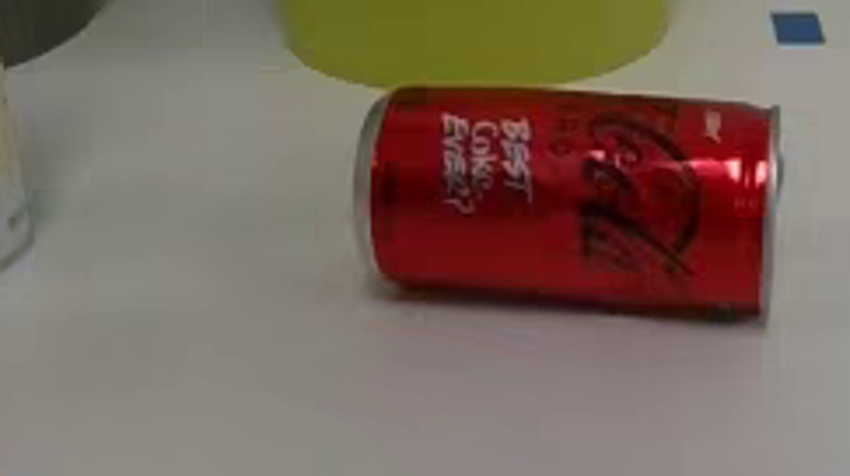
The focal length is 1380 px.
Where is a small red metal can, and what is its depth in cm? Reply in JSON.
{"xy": [575, 204], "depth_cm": 33.4}
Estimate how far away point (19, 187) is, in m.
0.392
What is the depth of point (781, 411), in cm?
31.5
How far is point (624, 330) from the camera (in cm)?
34.9
